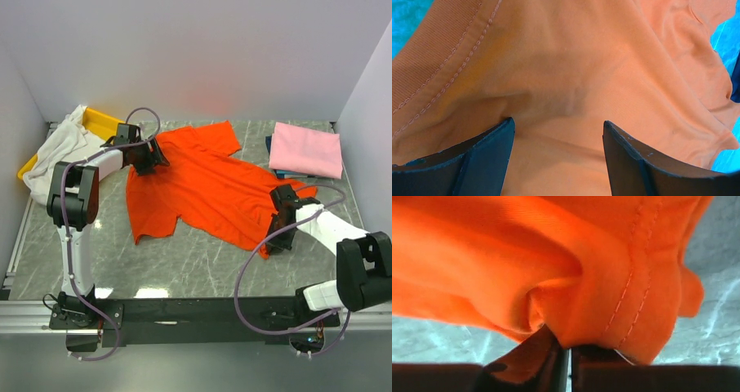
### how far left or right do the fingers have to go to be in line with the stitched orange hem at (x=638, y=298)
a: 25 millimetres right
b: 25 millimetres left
a: 25 millimetres right

